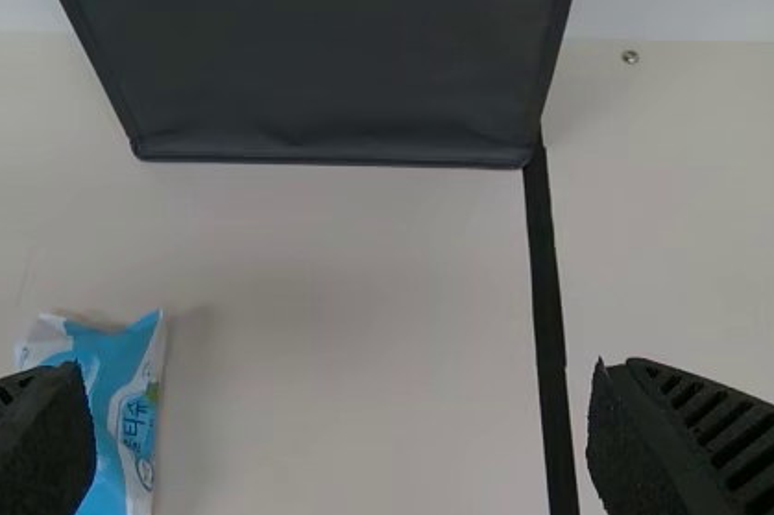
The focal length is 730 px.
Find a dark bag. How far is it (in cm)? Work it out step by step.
Pixel: (257, 26)
Opposite edges: (76, 29), (562, 29)
Size in pixels = 562 − 76 = 486 px
True size ≈ 29.3 cm
Depth = focal length × true size / size in pixels = 730 × 29.3 / 486 = 44.0 cm
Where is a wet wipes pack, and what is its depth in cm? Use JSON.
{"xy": [119, 362], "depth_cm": 43.6}
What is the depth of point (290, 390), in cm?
46.4
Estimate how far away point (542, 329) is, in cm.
48.7
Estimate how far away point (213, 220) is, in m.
0.516
